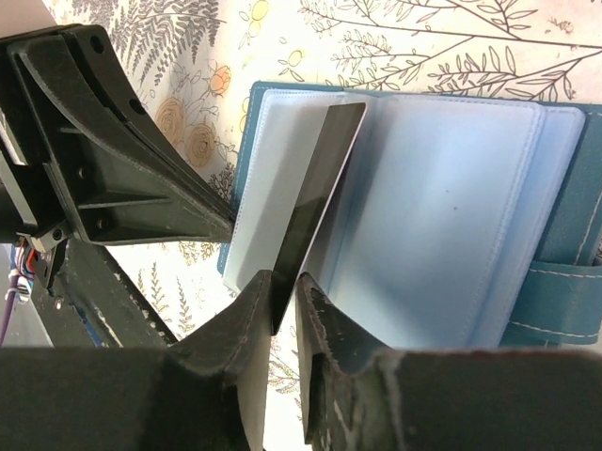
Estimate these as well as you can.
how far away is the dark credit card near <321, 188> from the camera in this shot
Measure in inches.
~5.9 in
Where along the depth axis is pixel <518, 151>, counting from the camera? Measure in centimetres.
~11.8 cm
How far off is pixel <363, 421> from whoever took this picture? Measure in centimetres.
~4.3 cm
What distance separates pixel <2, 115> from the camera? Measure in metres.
~0.167 m
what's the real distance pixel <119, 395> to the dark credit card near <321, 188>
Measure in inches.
~4.9 in
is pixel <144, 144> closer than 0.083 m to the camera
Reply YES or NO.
NO
